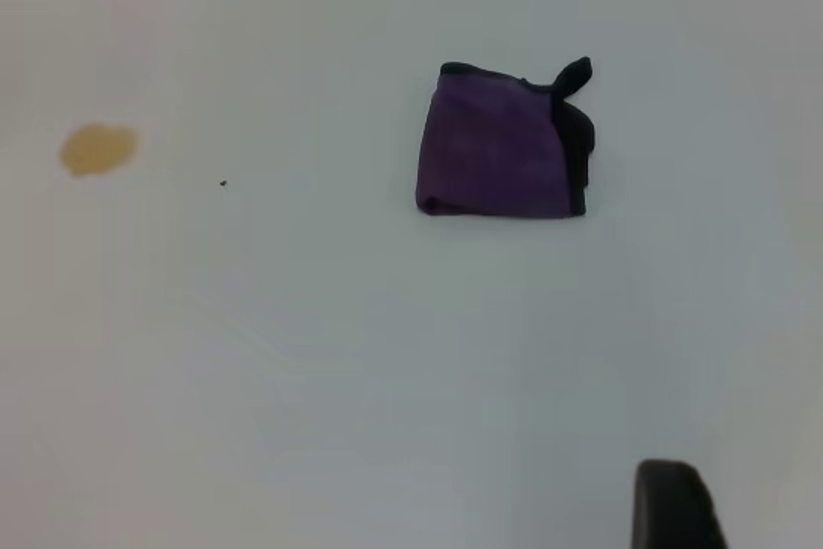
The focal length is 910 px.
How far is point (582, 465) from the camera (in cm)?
50.2
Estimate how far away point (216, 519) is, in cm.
48.4
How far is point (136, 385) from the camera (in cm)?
52.5
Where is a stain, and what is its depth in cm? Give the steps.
Pixel: (95, 148)
Endpoints: (61, 150), (134, 150)
Apparent span = 134 - 61 = 73 px
Real span ≈ 4.9 cm
Distance from the camera = focal length · real span / apparent span = 910 · 4.9 / 73 = 61.1 cm
